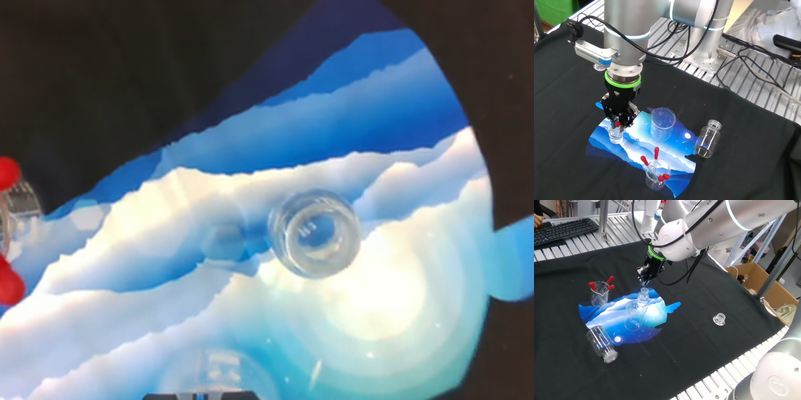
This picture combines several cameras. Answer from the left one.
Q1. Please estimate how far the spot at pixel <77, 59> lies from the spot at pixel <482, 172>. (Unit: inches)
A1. 9.4 inches

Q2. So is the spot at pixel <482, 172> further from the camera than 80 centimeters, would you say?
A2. Nope

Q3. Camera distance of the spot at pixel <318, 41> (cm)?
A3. 41.1 centimeters

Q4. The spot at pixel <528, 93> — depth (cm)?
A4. 42.1 centimeters

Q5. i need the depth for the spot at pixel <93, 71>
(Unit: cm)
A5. 40.1 centimeters

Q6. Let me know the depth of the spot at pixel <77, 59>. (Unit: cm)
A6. 40.0 centimeters

